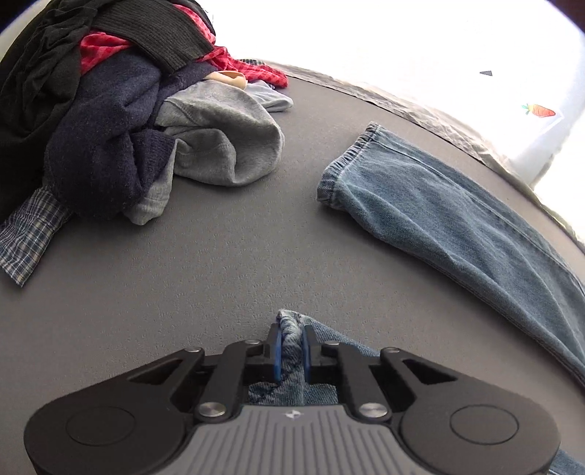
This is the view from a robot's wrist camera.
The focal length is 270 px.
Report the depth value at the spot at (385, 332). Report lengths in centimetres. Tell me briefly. The distance between the lens and the spot at (385, 332) is 18.5 centimetres.
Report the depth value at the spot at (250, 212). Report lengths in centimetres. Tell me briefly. The distance between the lens and the spot at (250, 212) is 23.1 centimetres.
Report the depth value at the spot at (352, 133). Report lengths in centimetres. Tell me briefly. The distance between the lens and the spot at (352, 133) is 34.5 centimetres.
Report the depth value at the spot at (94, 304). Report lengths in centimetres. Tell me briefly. The distance between the lens and the spot at (94, 304) is 16.3 centimetres.
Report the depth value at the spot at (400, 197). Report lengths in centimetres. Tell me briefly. The distance between the lens and the spot at (400, 197) is 26.3 centimetres.
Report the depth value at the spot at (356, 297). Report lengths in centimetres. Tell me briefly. The distance between the lens and the spot at (356, 297) is 19.8 centimetres.
